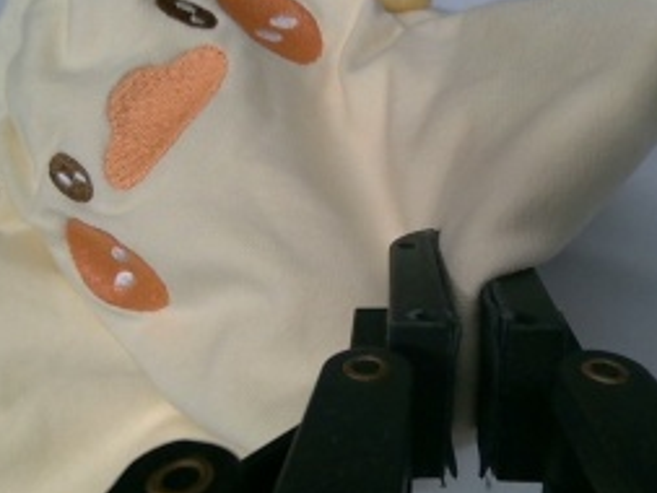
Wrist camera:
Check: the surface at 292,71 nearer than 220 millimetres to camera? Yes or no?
yes

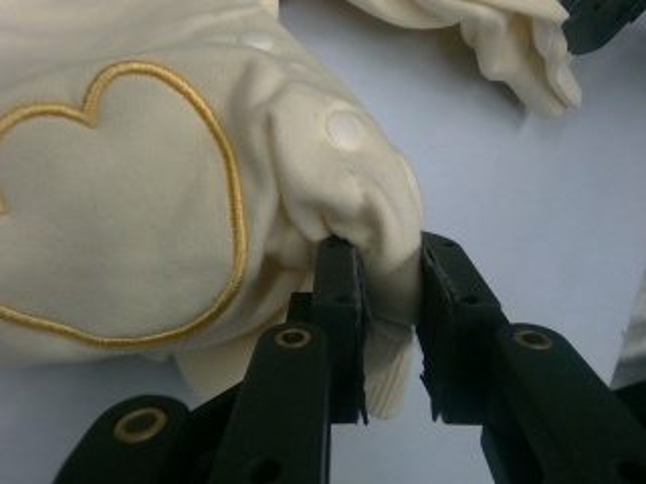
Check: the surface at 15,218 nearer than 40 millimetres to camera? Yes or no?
no

